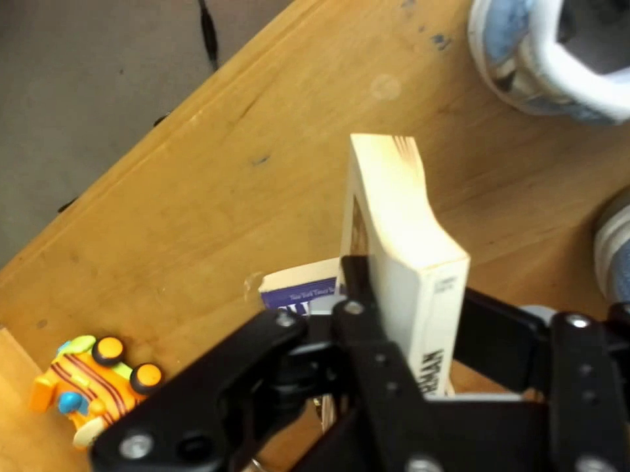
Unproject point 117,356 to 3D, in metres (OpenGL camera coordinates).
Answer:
(-0.179, -0.109, -0.429)

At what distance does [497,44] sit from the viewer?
201mm

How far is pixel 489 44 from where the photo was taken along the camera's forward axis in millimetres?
206

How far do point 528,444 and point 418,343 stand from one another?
45 mm

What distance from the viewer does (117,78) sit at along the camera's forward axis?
1.208m

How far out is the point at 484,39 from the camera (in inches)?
8.33

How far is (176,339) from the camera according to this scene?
41.9 cm

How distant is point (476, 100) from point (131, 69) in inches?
44.29

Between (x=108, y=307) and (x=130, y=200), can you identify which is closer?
(x=130, y=200)

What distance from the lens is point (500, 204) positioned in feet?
0.918

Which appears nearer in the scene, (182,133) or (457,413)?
(457,413)

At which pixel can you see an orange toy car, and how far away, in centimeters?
(98, 379), 41.8 centimeters

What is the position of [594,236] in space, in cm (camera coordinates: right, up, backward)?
(15.3, 0.0, -27.0)

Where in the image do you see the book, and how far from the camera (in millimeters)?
(396, 197), 143 millimeters

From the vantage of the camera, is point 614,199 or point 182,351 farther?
point 182,351

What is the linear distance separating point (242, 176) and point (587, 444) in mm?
278

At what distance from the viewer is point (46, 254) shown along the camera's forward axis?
42.9 cm

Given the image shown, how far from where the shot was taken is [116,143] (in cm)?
129.1

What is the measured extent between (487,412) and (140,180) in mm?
321
